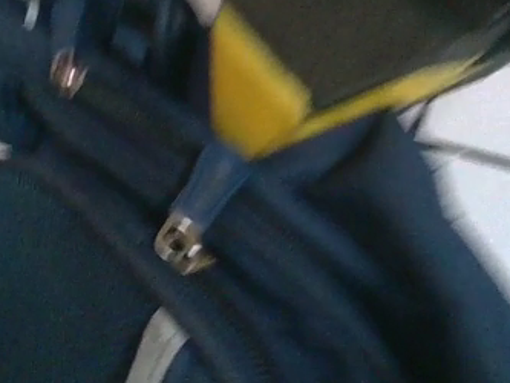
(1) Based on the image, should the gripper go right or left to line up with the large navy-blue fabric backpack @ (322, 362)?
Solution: right
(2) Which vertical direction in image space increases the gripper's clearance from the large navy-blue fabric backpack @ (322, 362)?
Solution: up
